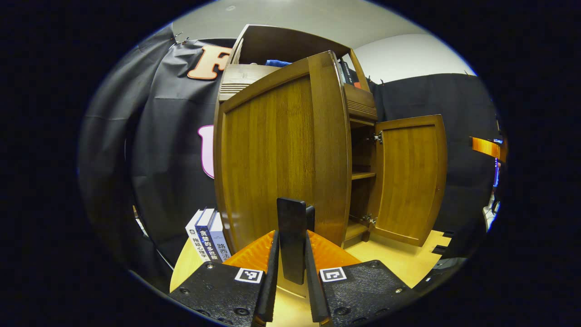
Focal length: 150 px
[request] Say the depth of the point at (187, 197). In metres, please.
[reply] 0.536 m.
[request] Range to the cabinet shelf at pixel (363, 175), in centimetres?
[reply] 46.9 cm.
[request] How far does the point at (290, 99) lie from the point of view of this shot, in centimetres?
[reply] 15.5 cm.
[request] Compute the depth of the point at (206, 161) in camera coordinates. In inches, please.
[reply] 23.5 in.
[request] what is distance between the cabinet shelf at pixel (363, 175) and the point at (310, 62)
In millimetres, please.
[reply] 450 mm.
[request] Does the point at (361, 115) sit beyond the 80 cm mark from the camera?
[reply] No.
